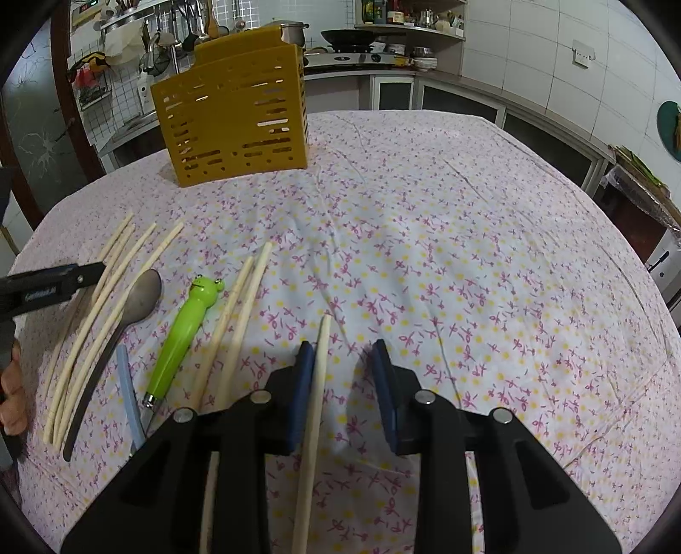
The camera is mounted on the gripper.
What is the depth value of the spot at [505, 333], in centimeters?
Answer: 12.5 centimeters, roughly.
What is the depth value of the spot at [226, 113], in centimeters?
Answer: 19.5 centimeters, roughly.
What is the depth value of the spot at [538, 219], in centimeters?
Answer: 19.1 centimeters, roughly.
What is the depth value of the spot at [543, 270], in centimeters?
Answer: 15.3 centimeters, roughly.
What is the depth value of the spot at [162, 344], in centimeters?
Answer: 12.7 centimeters, roughly.
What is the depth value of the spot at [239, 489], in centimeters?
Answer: 4.2 centimeters, roughly.
